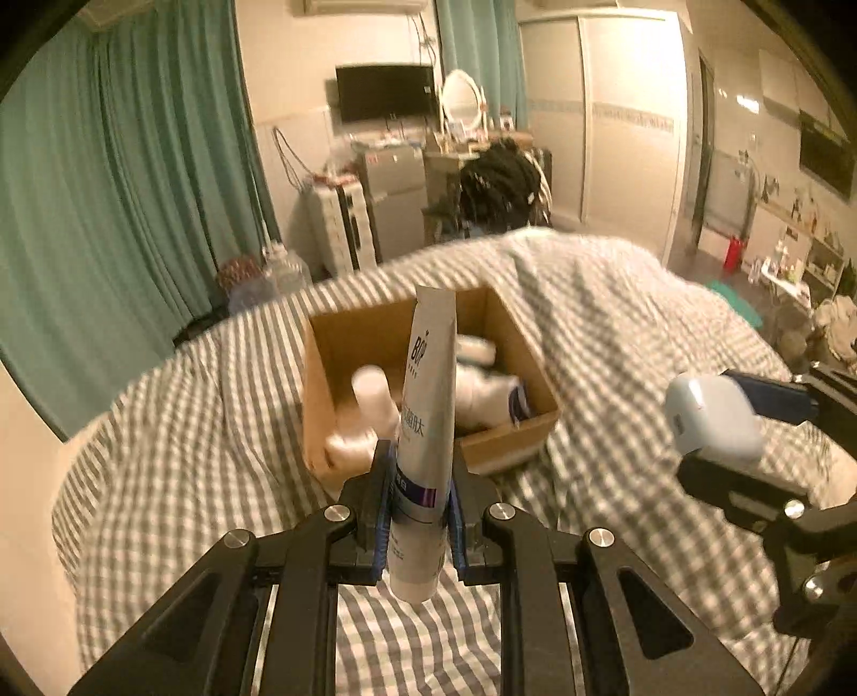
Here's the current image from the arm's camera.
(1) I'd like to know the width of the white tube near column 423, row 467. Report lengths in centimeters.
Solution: About 1.5 cm
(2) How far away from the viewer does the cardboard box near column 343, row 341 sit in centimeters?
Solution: About 38.5 cm
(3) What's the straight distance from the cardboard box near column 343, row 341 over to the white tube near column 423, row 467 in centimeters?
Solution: About 31.6 cm
